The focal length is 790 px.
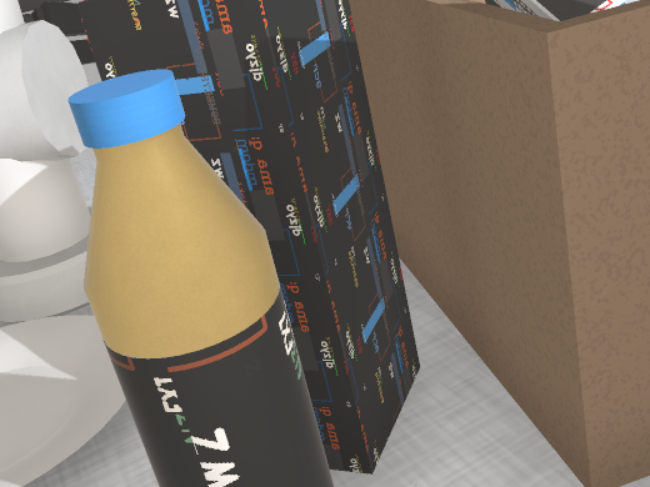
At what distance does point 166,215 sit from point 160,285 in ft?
0.064

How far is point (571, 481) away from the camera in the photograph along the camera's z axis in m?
0.298

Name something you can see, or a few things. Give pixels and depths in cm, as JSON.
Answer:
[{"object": "box", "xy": [286, 157], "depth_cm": 26.6}, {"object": "bottle", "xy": [195, 317], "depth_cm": 22.4}]

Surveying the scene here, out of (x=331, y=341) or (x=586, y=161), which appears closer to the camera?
(x=586, y=161)

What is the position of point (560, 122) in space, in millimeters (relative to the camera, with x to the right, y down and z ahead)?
(69, -35, 230)

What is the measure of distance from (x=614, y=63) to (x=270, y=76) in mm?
104

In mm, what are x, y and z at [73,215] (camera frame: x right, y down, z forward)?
(-167, -19, 526)

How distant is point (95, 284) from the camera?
9.01 inches

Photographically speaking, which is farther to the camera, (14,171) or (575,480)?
(14,171)

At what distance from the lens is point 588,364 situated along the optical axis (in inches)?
10.47

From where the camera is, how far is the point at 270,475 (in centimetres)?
25.1

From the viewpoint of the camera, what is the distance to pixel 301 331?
300 millimetres

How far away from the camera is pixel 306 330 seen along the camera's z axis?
299 millimetres

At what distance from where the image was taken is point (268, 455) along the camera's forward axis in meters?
0.249

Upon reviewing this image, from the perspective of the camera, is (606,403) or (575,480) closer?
(606,403)

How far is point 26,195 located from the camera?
0.502 metres

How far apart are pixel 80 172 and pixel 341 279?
0.573 meters

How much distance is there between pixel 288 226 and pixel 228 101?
1.90 inches
